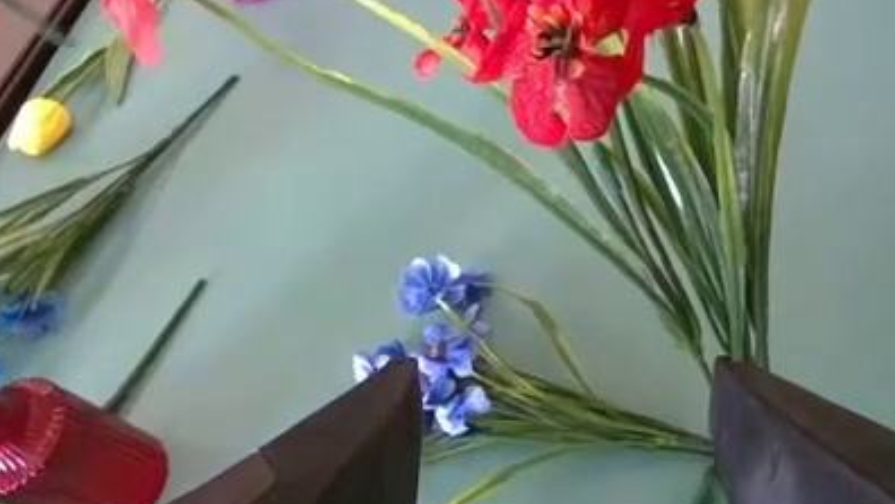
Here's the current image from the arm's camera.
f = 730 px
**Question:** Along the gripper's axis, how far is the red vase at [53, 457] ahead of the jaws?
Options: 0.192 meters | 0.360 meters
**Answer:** 0.192 meters

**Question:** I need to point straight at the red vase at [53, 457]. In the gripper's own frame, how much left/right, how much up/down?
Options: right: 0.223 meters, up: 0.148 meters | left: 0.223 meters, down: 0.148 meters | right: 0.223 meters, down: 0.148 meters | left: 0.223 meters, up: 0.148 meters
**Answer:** left: 0.223 meters, down: 0.148 meters

